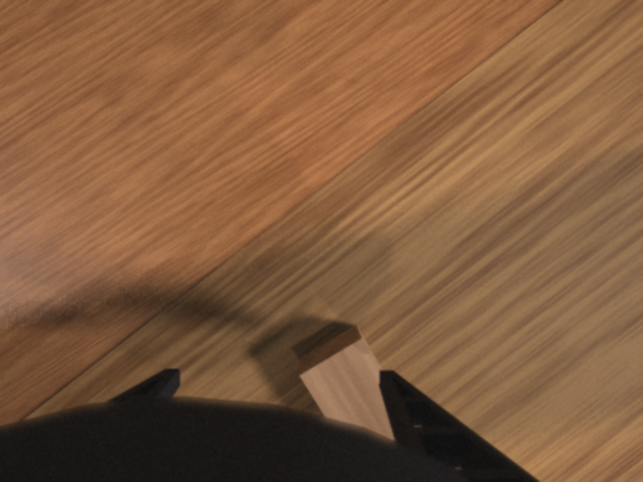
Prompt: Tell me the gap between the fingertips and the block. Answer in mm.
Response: 29

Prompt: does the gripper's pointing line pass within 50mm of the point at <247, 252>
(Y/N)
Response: Y.

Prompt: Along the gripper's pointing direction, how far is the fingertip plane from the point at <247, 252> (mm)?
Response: 33

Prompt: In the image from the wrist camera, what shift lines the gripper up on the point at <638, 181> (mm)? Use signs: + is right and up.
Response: 134, 60

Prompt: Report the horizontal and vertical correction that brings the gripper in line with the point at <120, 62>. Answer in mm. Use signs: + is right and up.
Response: -58, 102

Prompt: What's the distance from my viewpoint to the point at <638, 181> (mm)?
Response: 170

